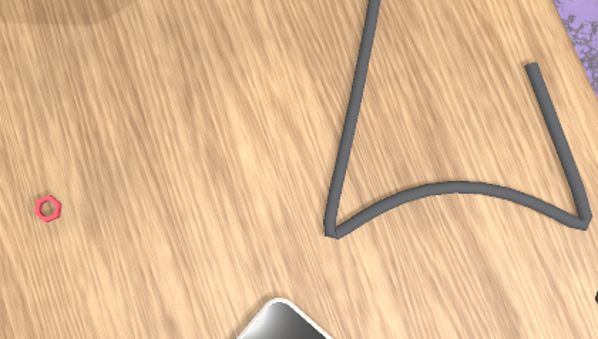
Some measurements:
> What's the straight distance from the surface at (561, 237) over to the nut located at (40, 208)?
28 cm.
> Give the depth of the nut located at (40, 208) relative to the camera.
38 cm.
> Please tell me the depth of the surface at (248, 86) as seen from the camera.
40 cm.
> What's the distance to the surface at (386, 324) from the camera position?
40 cm.
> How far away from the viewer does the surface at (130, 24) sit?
40 cm.
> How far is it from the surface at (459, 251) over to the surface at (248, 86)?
14 cm.
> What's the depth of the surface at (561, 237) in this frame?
41 cm.
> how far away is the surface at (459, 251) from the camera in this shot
40 cm.
